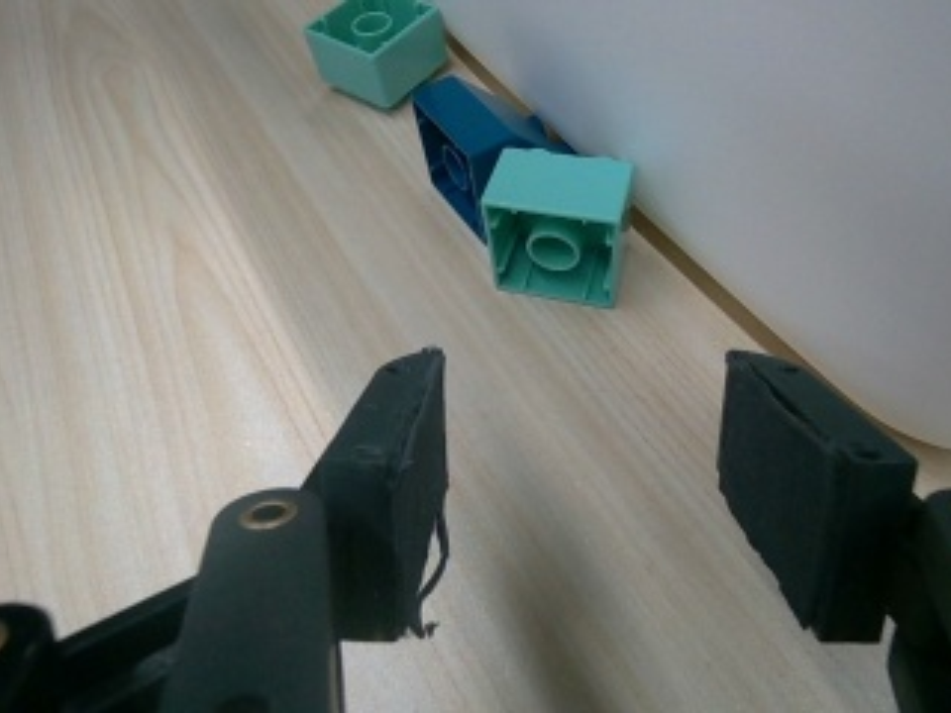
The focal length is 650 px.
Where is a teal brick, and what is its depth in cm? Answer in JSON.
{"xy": [378, 37], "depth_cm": 20.3}
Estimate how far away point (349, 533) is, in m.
0.072
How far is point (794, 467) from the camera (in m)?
0.079
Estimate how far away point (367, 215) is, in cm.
18.9
